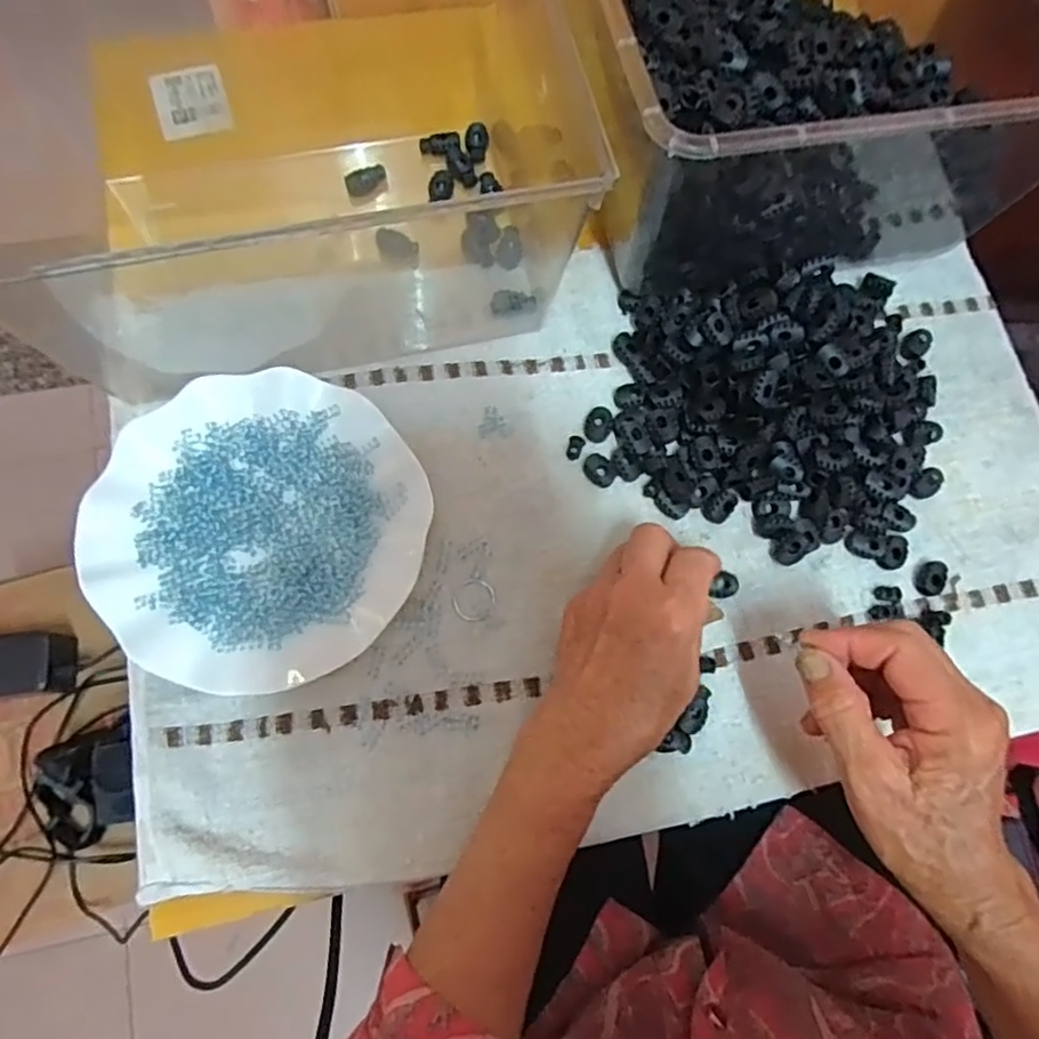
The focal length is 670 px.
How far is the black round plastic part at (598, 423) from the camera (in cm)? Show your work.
Edge pixels: (598, 406), (598, 443)
Actual size ≈ 2.3 cm
Apparent size = 443 − 406 = 37 px
Distance from the camera = focal length × actual size ÷ apparent size = 670 × 2.3 ÷ 37 = 41.6 cm
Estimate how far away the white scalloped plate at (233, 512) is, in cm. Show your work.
Edge pixels: (75, 526), (431, 526)
Actual size ≈ 20.8 cm
Apparent size = 431 − 75 = 356 px
Distance from the camera = focal length × actual size ÷ apparent size = 670 × 20.8 ÷ 356 = 39.1 cm
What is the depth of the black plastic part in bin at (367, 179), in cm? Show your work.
Edge pixels: (345, 187), (386, 175)
Actual size ≈ 3.0 cm
Apparent size = √((386 − 345)² + (187 − 175)²) = 43 px
Distance from the camera = focal length × actual size ÷ apparent size = 670 × 3.0 ÷ 43 = 46.7 cm
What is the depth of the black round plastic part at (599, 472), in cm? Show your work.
Edge pixels: (586, 457), (612, 483)
Actual size ≈ 2.3 cm
Apparent size = √((612 − 586)² + (483 − 457)²) = 37 px
Distance from the camera = focal length × actual size ÷ apparent size = 670 × 2.3 ÷ 37 = 41.6 cm
